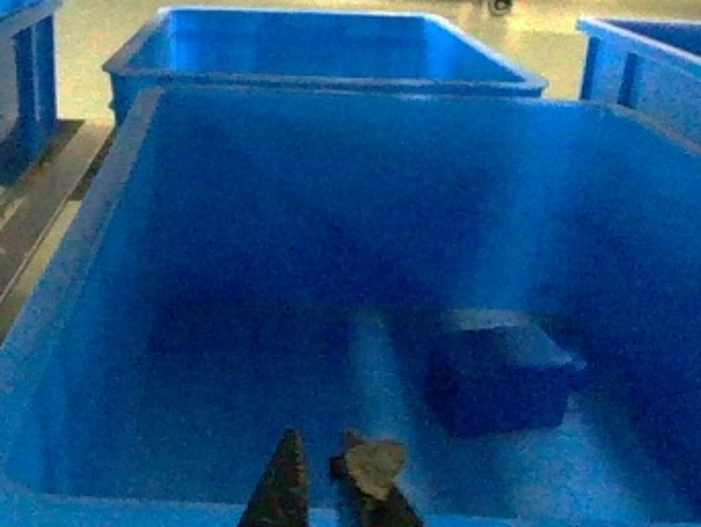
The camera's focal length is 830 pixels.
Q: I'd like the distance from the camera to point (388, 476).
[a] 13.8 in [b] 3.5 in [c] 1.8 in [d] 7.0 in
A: [b]
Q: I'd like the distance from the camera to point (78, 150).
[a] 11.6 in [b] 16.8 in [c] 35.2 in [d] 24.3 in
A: [c]
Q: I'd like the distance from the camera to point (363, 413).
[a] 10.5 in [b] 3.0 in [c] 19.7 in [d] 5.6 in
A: [c]
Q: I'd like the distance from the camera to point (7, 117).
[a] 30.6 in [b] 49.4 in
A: [a]
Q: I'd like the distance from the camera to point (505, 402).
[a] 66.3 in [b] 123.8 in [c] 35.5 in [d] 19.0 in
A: [d]
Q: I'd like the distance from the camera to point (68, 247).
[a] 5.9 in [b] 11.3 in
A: [b]
